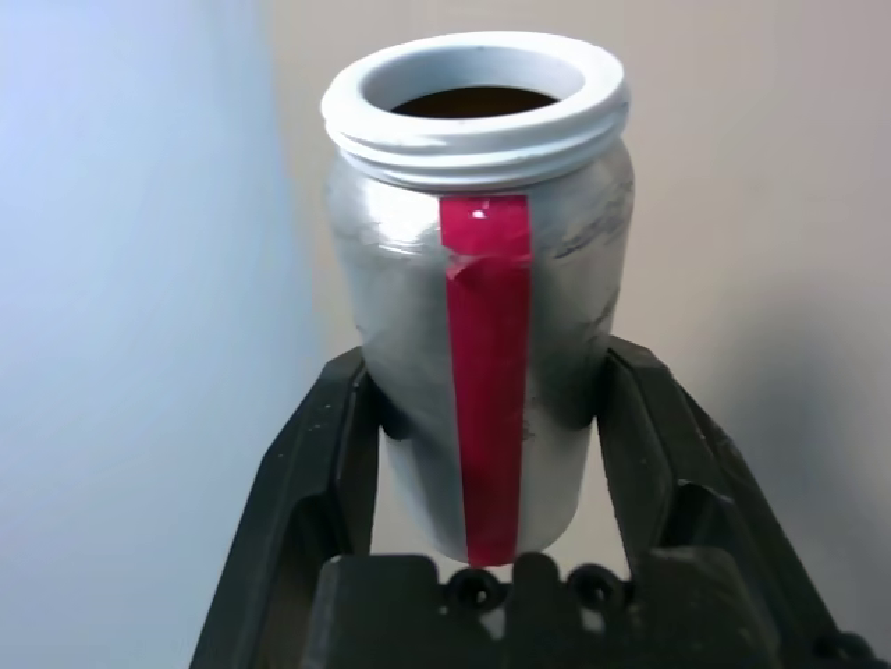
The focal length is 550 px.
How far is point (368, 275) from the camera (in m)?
0.083
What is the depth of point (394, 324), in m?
0.085
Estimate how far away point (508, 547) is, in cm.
11.8
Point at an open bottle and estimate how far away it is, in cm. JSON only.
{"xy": [481, 279], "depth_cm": 7.6}
